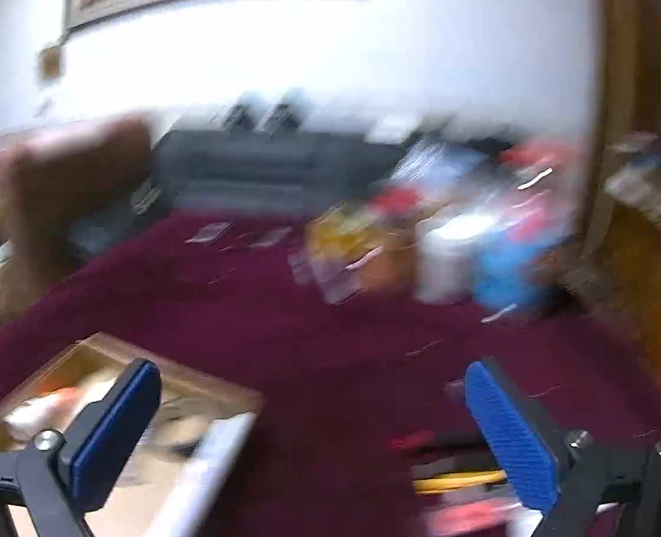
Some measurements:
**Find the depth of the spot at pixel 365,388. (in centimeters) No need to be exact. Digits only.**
34

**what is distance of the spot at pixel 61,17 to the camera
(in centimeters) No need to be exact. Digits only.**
142

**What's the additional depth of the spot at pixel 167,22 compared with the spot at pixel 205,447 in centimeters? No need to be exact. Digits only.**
119

